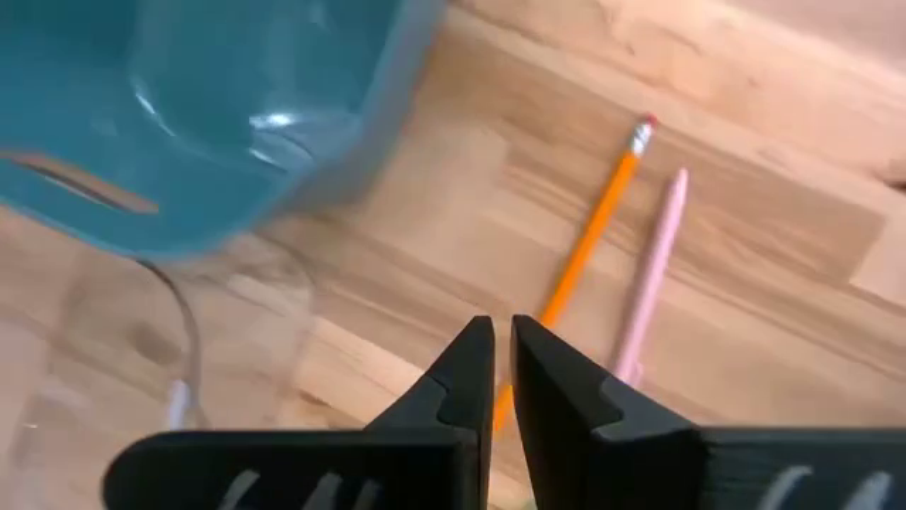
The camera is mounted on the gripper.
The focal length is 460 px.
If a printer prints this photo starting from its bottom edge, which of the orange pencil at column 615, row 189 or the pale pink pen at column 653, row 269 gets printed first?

the pale pink pen

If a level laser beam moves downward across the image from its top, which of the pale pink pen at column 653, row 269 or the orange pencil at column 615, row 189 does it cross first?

the orange pencil

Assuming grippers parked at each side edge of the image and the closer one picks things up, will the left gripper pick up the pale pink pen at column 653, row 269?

no

